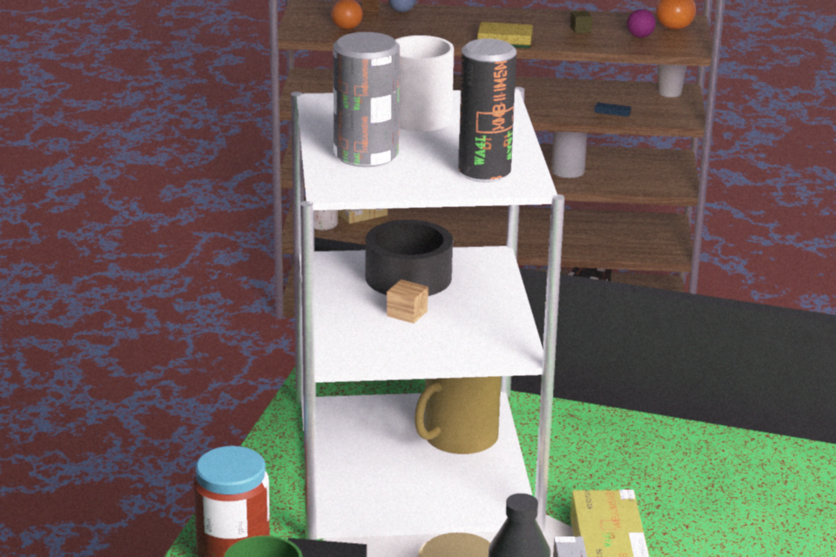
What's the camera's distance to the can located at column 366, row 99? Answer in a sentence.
It's roughly 1.85 meters from the lens.

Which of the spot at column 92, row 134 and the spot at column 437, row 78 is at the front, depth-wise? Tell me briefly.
Should be the spot at column 437, row 78.

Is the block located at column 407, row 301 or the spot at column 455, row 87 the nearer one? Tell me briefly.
Should be the block located at column 407, row 301.

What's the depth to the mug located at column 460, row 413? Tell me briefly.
2.11 meters or so.

